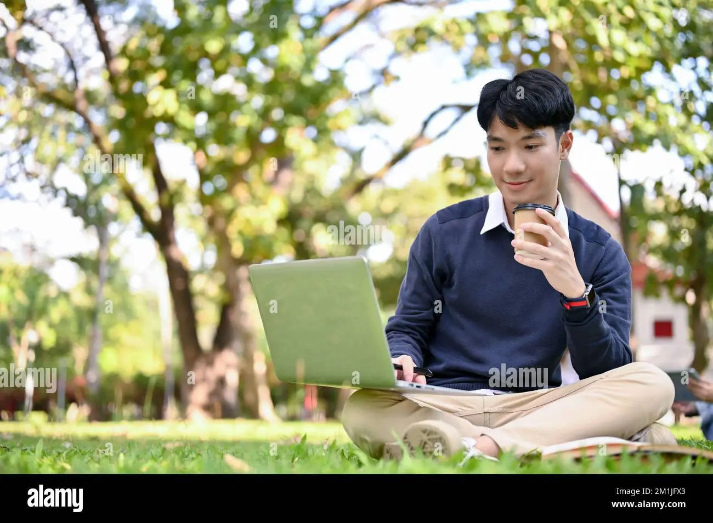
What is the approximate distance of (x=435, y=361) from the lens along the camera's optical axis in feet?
10.8

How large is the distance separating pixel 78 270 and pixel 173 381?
4.09 m

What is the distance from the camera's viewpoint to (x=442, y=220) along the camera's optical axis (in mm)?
3479

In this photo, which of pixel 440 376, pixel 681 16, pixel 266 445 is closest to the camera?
pixel 440 376

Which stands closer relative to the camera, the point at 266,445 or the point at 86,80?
the point at 266,445

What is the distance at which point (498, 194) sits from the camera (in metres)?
3.39

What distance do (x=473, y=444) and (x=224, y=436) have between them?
376 centimetres

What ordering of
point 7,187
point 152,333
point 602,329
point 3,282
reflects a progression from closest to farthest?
1. point 602,329
2. point 7,187
3. point 3,282
4. point 152,333

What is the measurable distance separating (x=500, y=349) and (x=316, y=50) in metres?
6.69

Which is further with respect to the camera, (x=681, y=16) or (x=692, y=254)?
(x=692, y=254)

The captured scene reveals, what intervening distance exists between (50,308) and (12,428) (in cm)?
1259

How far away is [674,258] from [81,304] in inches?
679

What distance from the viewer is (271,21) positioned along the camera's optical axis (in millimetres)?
8461

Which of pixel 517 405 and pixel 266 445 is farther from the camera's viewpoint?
pixel 266 445

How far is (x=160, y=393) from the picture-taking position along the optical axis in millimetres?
22469

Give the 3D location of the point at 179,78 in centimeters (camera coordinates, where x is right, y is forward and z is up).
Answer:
(-200, 884, 207)

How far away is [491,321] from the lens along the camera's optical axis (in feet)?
10.5

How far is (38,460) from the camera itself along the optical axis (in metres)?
2.84

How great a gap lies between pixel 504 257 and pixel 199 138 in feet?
21.2

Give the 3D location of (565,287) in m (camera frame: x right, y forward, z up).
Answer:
(0.70, 2.64, -0.09)

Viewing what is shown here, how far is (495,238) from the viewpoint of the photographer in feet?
11.0

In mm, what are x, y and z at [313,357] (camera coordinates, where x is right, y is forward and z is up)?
(-147, 2713, -332)

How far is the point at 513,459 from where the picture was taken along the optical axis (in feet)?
7.91
